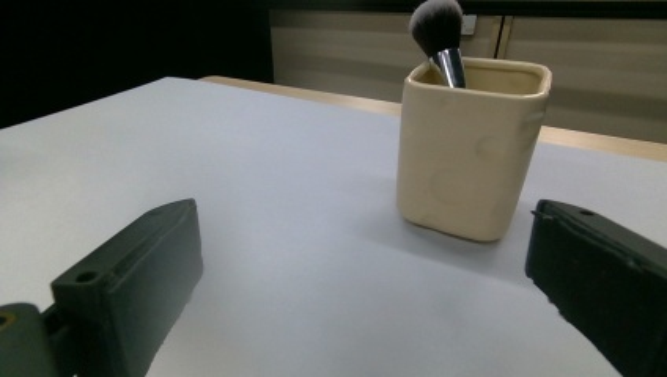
When you look at this picture and think about how far things are from the camera, which would you say is nearer, the cream square cup at column 469, row 146 or pixel column 118, row 57?
=> cream square cup at column 469, row 146
Tell me: the makeup brush at column 441, row 36 or pixel column 578, row 112, which is nearer the camera?
=> makeup brush at column 441, row 36
Depth order question: does pixel column 658, row 106 come after pixel column 499, row 164 going away from the camera?
=> yes
Give me the range from the camera to pixel column 353, row 71. Measure in cm. Leave out the unit.
=> 161.4
Identify the one closer to the camera: pixel column 230, row 35 or pixel column 305, row 354.
=> pixel column 305, row 354
